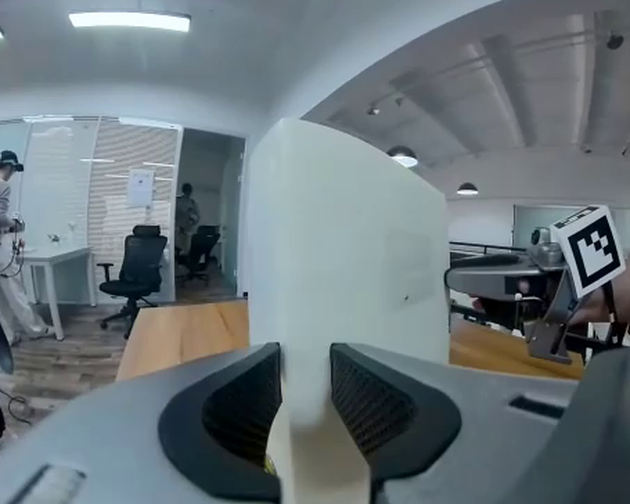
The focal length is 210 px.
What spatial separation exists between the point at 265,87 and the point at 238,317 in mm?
3437

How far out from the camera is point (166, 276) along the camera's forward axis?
2321mm

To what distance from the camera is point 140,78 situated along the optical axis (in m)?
1.690

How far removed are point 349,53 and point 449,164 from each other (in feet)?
18.837

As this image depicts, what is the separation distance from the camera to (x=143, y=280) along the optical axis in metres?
1.793

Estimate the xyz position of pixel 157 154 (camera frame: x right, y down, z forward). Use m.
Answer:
(-1.965, -1.207, 2.056)

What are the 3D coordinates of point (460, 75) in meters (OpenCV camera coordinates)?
(2.294, -2.709, 2.243)

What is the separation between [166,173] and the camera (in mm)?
2164

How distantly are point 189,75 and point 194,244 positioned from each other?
253.1cm

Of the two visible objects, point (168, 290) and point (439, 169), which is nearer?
point (168, 290)

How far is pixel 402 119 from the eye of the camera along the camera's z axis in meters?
3.723

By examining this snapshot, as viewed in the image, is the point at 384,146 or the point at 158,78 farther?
the point at 384,146

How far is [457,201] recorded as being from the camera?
5.631m

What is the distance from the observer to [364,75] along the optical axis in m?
1.135

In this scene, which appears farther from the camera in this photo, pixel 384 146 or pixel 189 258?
pixel 384 146

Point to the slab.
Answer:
(346, 238)

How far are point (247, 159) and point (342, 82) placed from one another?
1861 mm

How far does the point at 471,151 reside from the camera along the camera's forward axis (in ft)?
14.993
